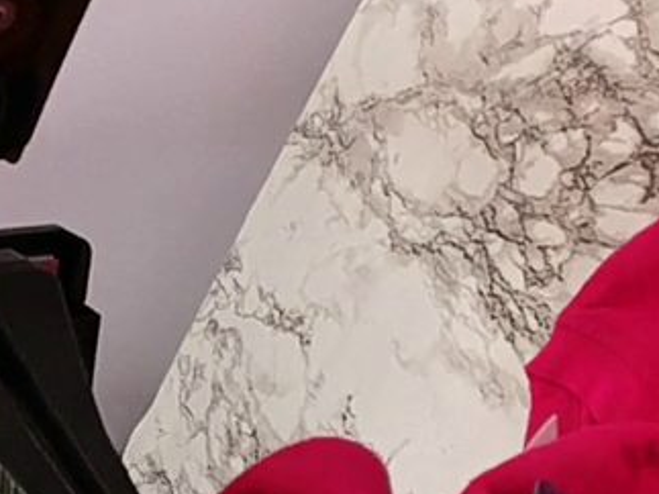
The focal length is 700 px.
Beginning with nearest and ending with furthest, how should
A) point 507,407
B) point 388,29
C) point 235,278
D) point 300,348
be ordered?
1. point 507,407
2. point 300,348
3. point 388,29
4. point 235,278

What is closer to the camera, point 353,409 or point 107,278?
point 353,409

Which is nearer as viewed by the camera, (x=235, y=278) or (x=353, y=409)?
(x=353, y=409)

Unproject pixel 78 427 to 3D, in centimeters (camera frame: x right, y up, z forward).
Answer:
(-4.4, -3.1, 11.5)

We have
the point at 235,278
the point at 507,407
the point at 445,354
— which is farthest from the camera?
the point at 235,278

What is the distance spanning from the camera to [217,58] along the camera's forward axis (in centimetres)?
61.0

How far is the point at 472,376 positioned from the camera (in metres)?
0.290

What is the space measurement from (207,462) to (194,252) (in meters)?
0.244

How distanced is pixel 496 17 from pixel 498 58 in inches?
1.37

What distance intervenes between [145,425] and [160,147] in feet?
0.802

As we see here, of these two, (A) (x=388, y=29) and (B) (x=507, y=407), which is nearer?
(B) (x=507, y=407)

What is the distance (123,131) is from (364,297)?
1.041 feet

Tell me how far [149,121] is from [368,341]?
337 millimetres

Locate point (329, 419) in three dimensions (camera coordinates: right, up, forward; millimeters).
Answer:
(1, -90, 361)

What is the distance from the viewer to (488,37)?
38.7cm

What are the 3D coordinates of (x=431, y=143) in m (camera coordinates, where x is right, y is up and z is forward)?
(0.057, 0.058, 0.390)

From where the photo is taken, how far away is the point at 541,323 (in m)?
0.272

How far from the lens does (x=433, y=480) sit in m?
0.281

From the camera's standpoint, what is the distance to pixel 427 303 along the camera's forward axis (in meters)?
0.336

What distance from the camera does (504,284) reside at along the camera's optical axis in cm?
29.8

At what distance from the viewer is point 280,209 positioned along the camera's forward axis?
52.0 cm

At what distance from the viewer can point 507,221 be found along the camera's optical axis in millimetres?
314

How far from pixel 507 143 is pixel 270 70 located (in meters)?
0.343
